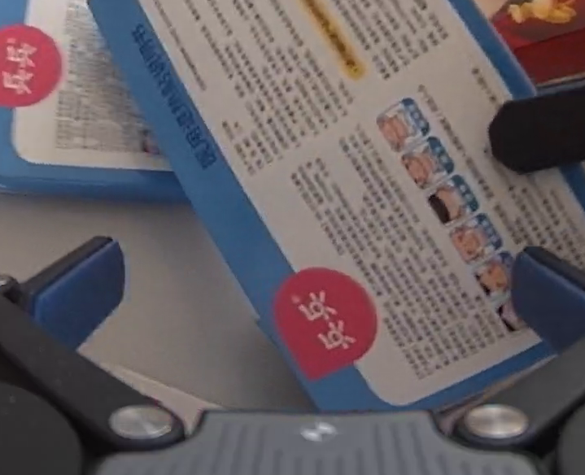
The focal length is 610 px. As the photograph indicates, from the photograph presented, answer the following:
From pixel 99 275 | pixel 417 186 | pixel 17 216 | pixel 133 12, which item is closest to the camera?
pixel 99 275

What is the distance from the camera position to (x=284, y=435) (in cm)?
6.4

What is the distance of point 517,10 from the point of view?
21.9 centimetres

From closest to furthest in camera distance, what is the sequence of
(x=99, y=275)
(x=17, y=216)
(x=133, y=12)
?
(x=99, y=275), (x=133, y=12), (x=17, y=216)

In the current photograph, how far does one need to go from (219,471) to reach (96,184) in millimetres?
155

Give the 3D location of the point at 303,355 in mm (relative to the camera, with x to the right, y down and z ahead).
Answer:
(3, 37, 185)

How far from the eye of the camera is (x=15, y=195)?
8.12 inches

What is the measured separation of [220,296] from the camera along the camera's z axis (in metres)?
0.229

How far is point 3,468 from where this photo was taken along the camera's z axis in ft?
0.181

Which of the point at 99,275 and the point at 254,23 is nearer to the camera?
the point at 99,275

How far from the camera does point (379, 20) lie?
15.1cm

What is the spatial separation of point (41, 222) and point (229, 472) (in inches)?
6.87

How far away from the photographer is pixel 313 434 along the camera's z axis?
6.5cm

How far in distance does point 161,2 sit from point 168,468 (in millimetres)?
157

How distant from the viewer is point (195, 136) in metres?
0.183

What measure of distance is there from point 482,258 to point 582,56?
0.129m

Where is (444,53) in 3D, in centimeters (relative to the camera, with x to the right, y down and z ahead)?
(3.9, -4.7, 14.7)

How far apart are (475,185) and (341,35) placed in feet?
0.177

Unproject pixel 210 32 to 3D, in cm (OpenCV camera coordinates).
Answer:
(-2.5, -6.1, 17.3)

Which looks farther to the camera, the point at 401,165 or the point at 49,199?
the point at 49,199

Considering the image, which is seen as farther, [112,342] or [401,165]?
[112,342]

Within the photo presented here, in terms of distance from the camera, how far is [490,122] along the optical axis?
0.147 meters

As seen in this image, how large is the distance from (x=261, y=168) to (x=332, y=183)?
22 millimetres
